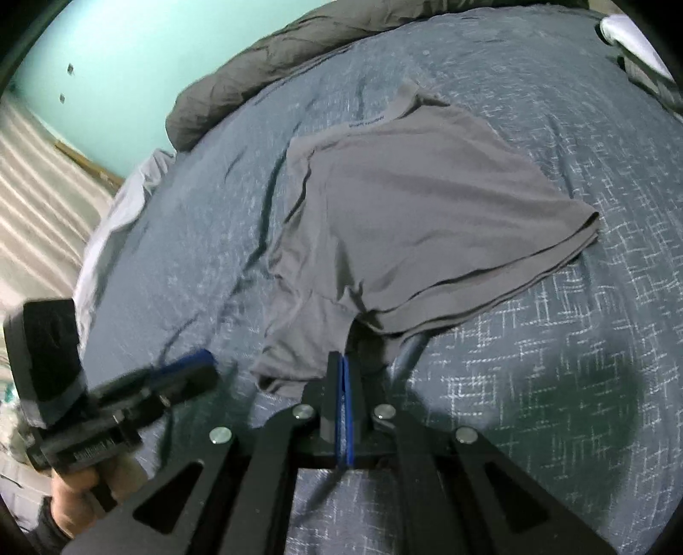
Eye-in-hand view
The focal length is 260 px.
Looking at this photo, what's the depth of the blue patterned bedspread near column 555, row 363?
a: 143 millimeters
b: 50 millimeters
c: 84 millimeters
c: 84 millimeters
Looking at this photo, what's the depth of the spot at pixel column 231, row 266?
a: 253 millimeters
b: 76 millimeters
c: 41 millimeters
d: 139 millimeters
a: 253 millimeters
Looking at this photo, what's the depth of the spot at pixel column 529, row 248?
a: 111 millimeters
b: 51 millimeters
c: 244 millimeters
a: 111 millimeters
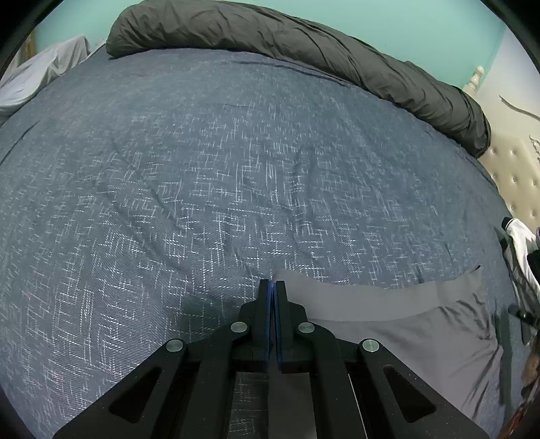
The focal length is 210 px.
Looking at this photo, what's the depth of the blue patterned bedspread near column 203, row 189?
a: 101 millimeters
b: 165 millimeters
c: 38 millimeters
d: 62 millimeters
b: 165 millimeters
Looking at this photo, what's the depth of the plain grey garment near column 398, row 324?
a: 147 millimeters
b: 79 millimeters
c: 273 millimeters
a: 147 millimeters
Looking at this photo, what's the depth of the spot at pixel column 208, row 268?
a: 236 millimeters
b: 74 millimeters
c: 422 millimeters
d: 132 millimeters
d: 132 millimeters
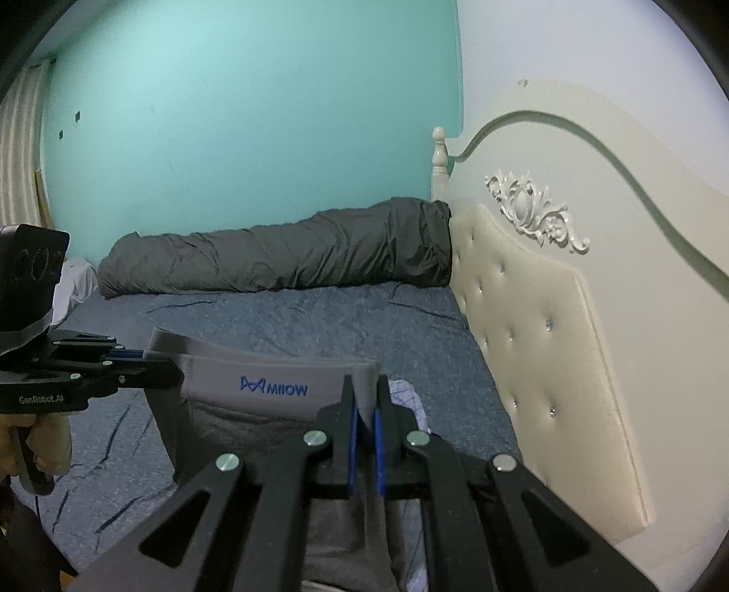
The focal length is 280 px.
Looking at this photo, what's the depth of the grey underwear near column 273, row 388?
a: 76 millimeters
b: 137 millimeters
b: 137 millimeters
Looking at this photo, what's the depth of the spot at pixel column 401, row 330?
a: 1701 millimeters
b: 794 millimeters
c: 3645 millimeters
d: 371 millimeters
b: 794 millimeters
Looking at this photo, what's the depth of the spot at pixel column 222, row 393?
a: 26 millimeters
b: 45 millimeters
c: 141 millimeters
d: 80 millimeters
c: 141 millimeters
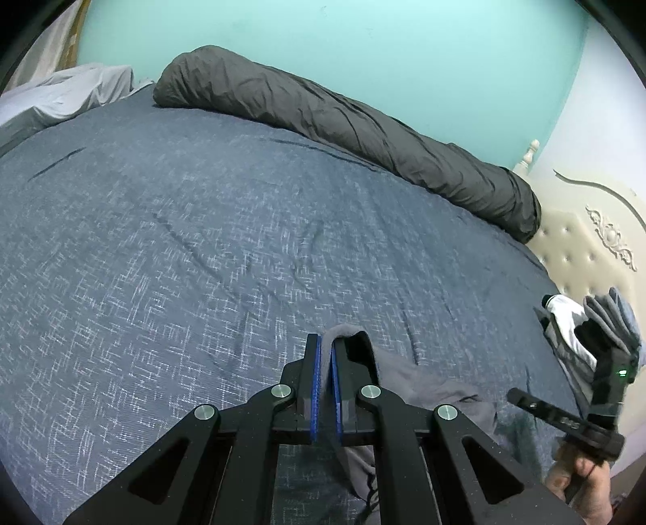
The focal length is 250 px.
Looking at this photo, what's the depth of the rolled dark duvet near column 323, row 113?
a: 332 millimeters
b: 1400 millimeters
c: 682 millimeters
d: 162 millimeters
c: 682 millimeters
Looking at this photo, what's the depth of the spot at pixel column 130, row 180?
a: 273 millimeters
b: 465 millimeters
a: 273 millimeters
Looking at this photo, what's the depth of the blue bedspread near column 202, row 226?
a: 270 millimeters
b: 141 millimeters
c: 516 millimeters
a: 270 millimeters
